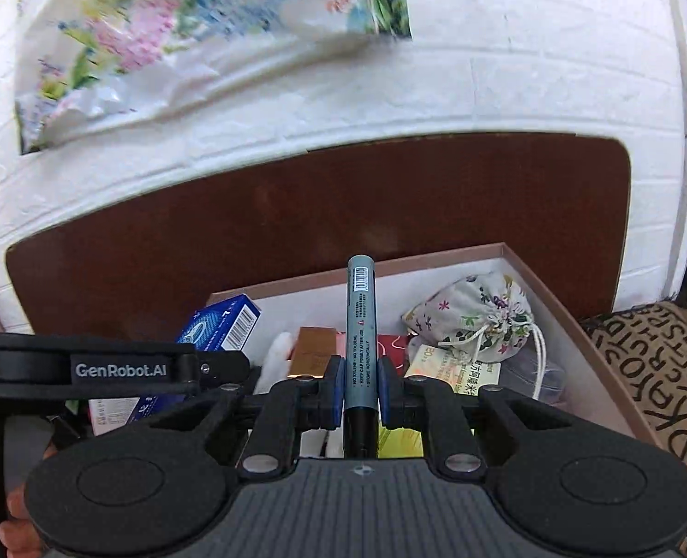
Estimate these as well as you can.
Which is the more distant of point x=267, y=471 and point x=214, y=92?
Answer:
point x=214, y=92
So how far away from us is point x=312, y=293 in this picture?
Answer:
33.6 centimeters
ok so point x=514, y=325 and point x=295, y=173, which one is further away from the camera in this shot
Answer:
point x=295, y=173
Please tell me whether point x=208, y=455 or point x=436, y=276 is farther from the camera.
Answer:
point x=436, y=276
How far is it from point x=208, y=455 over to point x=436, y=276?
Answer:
29.5 centimeters
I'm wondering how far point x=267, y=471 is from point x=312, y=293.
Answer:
28.2 centimeters
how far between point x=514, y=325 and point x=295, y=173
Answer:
22.0 centimeters
